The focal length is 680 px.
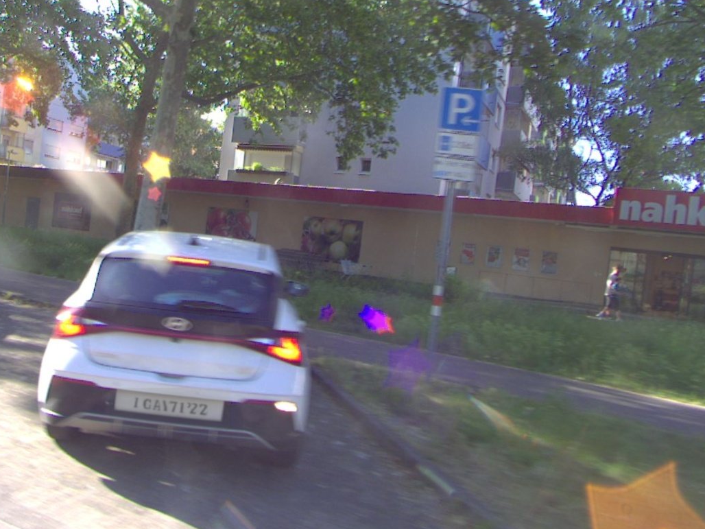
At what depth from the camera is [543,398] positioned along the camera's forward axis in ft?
23.8

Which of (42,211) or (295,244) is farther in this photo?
(42,211)

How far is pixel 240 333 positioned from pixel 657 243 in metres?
26.7

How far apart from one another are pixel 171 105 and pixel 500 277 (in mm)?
18371

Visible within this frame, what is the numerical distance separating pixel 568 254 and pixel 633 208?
136 inches

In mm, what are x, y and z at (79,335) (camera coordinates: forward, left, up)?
(4063, 1713, -433)

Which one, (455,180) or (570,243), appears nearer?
(455,180)

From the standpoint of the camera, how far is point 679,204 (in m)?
25.7

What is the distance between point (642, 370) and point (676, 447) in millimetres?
3277

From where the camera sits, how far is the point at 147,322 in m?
3.99

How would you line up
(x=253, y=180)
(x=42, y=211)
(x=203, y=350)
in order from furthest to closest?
(x=42, y=211) > (x=253, y=180) > (x=203, y=350)

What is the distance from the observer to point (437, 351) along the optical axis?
10008mm

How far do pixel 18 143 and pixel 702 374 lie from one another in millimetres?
67024

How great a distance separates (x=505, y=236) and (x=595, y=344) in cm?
1899

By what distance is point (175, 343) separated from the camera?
4051mm

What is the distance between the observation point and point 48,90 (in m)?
34.5

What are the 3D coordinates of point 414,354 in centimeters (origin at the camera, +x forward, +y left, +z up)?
(928, -79, -114)

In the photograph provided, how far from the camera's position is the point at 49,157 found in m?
67.6

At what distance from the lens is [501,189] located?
155ft

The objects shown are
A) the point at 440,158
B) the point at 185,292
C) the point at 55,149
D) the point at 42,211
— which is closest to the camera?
the point at 185,292

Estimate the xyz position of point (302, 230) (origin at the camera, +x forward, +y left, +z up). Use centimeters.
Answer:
(3294, 251, 160)

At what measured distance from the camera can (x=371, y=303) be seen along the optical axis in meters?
13.9

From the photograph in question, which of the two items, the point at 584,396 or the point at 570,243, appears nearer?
the point at 584,396
